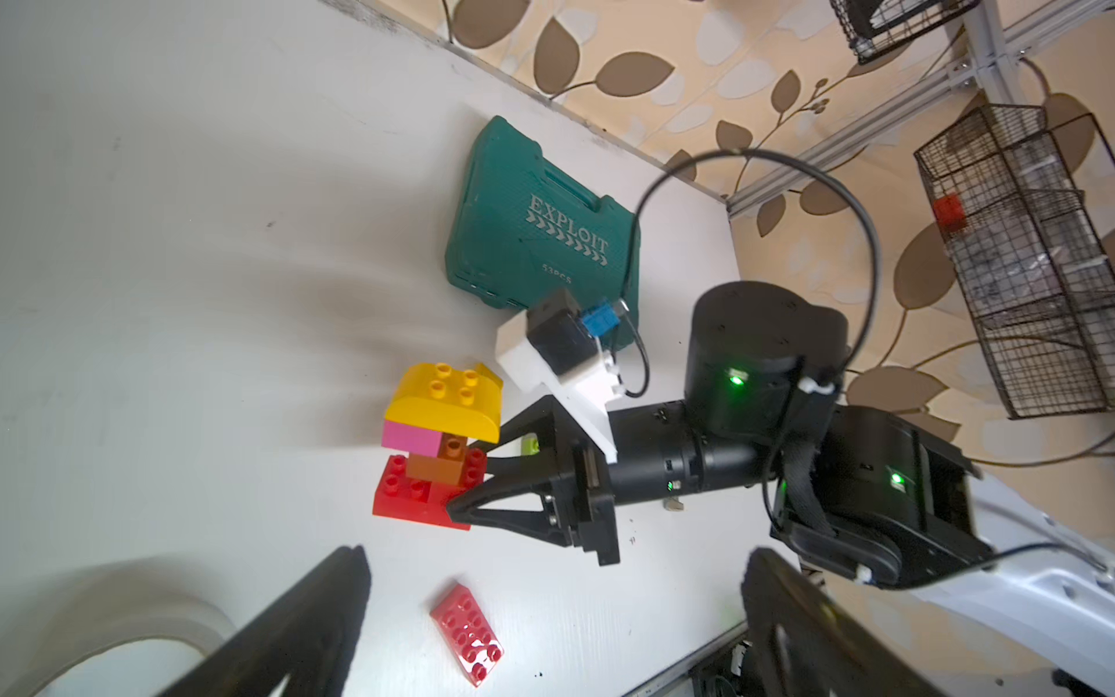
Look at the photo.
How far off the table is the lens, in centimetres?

35.9 cm

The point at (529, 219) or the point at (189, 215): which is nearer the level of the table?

The point at (189, 215)

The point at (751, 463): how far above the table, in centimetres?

22.7 cm

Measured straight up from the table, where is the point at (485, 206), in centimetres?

5.2 cm

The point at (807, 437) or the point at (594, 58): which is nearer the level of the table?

The point at (594, 58)

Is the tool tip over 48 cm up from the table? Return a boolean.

False

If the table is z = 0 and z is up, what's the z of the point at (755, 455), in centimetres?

23.0 cm

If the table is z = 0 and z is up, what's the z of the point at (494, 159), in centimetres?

5.2 cm

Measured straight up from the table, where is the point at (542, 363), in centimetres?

18.7 cm

